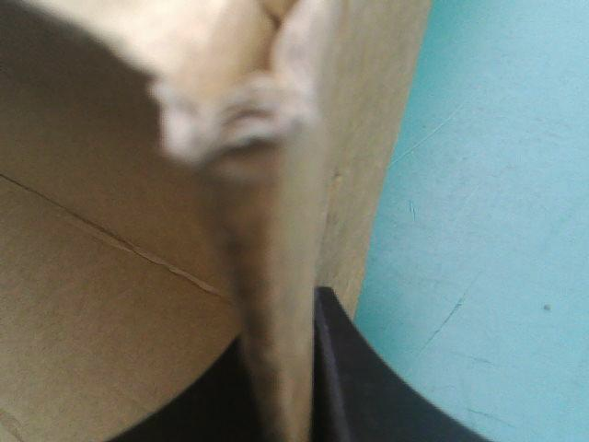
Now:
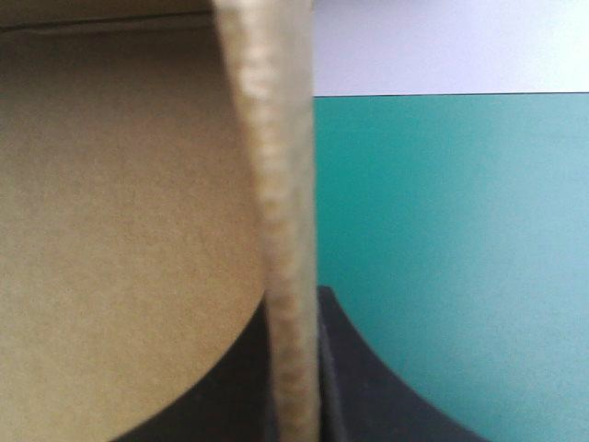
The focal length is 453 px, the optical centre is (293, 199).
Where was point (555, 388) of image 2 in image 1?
[495, 97]
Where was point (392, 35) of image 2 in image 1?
out of view
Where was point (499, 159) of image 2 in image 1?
out of view
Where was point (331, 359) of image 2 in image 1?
on the gripper
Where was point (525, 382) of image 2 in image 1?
[459, 92]
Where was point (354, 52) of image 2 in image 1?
out of view
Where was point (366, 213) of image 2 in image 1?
out of view
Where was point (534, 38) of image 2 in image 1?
out of view
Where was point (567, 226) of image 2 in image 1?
out of view
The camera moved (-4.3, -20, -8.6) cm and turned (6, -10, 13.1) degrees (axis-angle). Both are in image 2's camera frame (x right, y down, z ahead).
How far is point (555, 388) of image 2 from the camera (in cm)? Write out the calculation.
In image 1: (495, 97)
Lens distortion: small
Without the rotation = (495, 97) rotated by (-6, 10, -13.1) degrees = (565, 83)
Shift in y = 83 - 388 = -305 px
Pixels from centre = 83 - 199 = -116 px
Depth = (focal length * move down - pixels from centre * move ahead) / shift = (453 * (-20) - (-116) * (-8.6)) / (-305) = (-9060 - 997.6) / (-305) = -10057.6 / (-305) = 33.0 cm
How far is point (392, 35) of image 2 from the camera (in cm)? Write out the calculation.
In image 1: out of view, so can't triangulate
Depth by eye: about 59.0 cm
